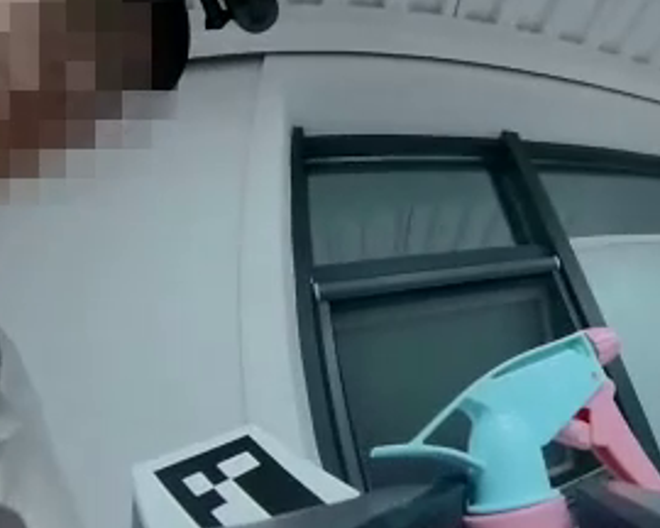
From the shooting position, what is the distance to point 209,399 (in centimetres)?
81.2

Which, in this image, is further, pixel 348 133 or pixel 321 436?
pixel 348 133

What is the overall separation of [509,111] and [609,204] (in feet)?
2.571

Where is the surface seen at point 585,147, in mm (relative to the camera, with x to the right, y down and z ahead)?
(1383, -734, 1738)

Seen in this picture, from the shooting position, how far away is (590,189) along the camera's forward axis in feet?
5.509

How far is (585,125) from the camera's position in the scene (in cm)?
166.2

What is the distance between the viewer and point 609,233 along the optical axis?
1.510 m

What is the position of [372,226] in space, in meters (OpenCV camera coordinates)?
(0.164, -0.152, 1.519)

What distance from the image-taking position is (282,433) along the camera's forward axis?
0.766 m

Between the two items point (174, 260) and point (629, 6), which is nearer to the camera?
point (174, 260)

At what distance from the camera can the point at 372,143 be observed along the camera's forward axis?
1.659 m

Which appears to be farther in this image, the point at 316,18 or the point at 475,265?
the point at 316,18

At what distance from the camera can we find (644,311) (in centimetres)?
119.2

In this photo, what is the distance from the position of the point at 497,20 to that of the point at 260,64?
3.684 ft

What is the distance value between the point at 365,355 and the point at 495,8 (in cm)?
169.2

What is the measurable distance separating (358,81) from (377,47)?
161mm

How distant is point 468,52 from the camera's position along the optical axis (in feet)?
4.885

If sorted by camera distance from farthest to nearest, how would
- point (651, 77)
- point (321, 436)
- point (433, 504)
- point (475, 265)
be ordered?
point (651, 77)
point (475, 265)
point (321, 436)
point (433, 504)

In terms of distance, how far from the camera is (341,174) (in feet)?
5.468

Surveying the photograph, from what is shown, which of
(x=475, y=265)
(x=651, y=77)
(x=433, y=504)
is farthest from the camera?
(x=651, y=77)

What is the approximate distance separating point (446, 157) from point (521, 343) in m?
0.966

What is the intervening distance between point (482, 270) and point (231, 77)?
1.217 meters

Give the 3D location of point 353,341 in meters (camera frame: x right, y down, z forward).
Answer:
(0.068, 0.253, 1.253)
